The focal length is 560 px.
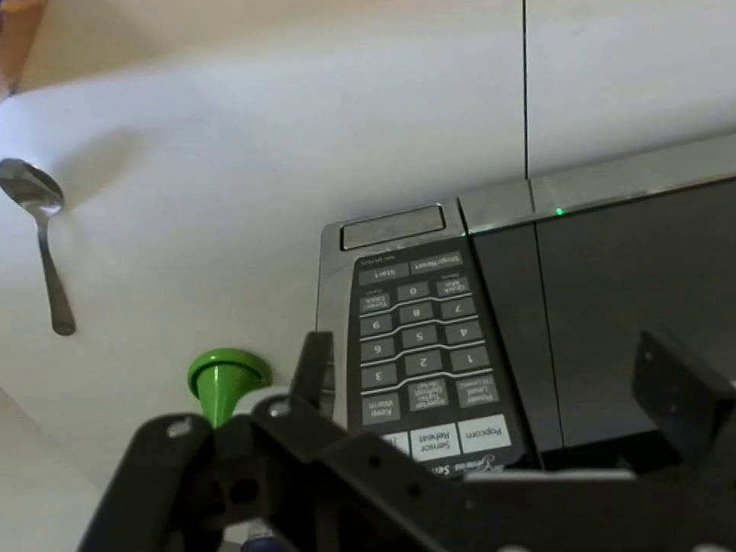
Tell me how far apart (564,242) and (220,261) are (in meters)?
0.24

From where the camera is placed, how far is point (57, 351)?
1.539 feet

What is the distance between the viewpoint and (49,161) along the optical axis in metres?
0.36

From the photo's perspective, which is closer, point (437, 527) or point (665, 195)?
point (437, 527)

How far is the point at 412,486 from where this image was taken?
0.279 ft

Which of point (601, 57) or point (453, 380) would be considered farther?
point (601, 57)

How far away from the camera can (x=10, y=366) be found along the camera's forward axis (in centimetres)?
48.0

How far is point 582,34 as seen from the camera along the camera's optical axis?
320mm

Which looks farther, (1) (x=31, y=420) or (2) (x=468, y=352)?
(1) (x=31, y=420)

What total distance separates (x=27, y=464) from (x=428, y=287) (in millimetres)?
488

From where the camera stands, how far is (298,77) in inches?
13.09

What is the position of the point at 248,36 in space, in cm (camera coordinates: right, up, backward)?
(-6.7, 13.4, -31.8)

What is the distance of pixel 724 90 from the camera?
342 mm

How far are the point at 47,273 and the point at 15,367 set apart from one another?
0.12 m

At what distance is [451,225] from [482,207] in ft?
0.07

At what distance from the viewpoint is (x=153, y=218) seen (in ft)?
1.28

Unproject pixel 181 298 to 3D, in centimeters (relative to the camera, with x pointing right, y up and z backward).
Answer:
(-14.3, -1.7, -43.6)

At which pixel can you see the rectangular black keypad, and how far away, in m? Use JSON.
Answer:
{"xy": [419, 346], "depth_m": 0.287}
